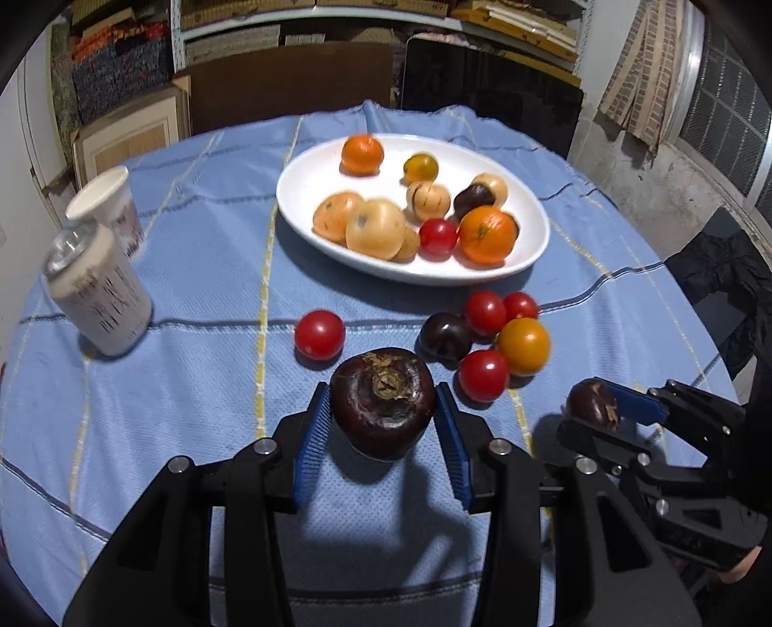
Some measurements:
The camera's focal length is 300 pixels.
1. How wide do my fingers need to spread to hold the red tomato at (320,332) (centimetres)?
2.8 cm
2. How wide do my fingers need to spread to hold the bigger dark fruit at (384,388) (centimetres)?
3.9 cm
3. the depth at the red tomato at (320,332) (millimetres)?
160 mm
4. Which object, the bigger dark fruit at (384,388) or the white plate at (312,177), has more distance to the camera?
The white plate
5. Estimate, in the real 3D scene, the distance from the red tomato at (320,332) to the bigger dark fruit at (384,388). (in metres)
0.065 m
